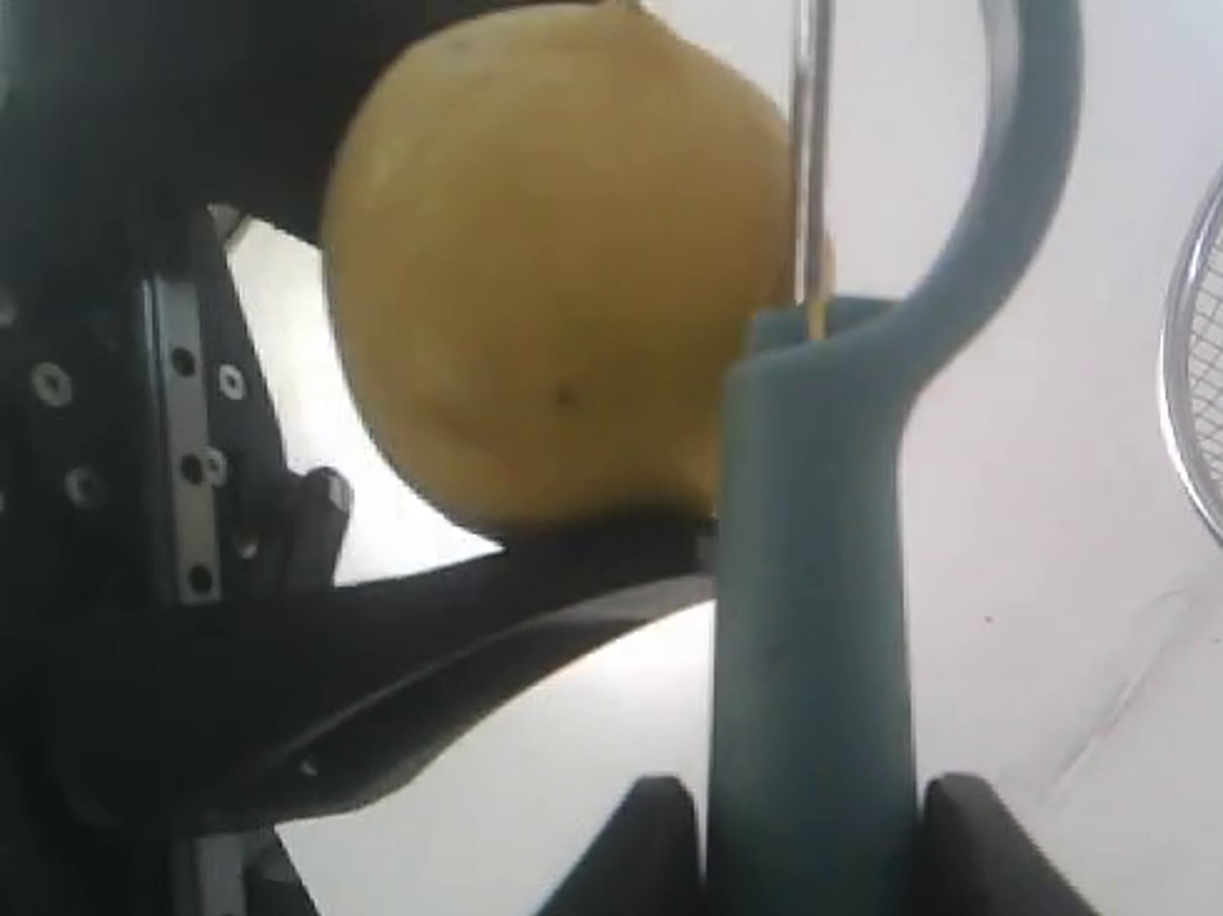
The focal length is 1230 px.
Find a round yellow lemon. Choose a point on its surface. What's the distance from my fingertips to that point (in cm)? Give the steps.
Where the fingertips would meet: pixel (811, 894), depth ≈ 12.0 cm
Round yellow lemon: pixel (560, 198), depth ≈ 11.9 cm
Ahead = object depth − fingertip depth = 11.9 − 12.0 = -0.1 cm
Right of the fingertips ≈ -2.4 cm
Down from the fingertips ≈ -6.8 cm
Total distance = √(ahead² + right² + down²) = √((-0.1)² + (-2.4)² + (-6.8)²) = 7.2 cm
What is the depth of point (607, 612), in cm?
14.0
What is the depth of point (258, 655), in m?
0.137
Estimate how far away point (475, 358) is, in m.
0.122
